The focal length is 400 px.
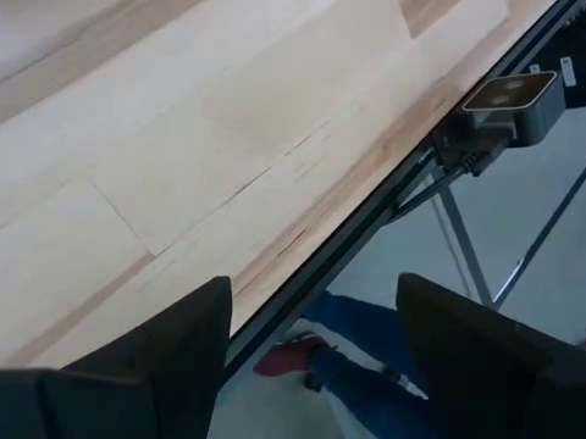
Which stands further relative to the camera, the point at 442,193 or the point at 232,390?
the point at 442,193

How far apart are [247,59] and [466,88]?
17.8 cm

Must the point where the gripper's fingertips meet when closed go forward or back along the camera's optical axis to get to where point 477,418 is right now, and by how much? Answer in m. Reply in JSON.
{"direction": "back", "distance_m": 0.038}

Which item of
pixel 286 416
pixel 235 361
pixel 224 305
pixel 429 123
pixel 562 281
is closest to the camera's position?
pixel 224 305

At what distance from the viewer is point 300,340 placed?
1251 mm

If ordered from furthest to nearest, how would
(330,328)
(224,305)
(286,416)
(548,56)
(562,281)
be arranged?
(562,281)
(286,416)
(330,328)
(548,56)
(224,305)

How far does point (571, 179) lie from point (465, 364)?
2876 millimetres

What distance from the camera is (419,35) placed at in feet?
0.83

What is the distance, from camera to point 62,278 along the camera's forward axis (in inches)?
5.75

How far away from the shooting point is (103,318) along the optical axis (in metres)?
0.16

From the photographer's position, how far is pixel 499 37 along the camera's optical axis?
305mm

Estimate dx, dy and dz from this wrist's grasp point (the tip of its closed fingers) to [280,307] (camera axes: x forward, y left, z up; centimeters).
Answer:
(9.7, 1.2, -2.6)

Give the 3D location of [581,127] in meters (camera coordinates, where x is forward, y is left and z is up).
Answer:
(2.441, -1.737, 0.555)

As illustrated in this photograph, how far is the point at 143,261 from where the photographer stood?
6.44 inches

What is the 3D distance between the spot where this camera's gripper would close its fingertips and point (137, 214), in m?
0.09

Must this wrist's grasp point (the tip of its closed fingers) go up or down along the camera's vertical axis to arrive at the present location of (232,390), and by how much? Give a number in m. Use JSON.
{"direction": "down", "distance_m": 0.066}

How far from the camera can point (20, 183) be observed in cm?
13.6

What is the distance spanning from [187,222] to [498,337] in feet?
0.44

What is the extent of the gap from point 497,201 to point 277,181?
6.578 feet

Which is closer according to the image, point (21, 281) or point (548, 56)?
point (21, 281)

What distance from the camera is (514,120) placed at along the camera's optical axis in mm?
236

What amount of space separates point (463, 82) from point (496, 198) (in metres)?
1.85

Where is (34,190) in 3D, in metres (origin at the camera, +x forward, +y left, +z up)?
(0.138, 0.094, 0.010)

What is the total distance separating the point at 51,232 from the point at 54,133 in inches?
1.44

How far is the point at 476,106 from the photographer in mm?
258

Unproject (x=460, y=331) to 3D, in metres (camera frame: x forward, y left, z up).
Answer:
(0.077, -0.032, -0.021)
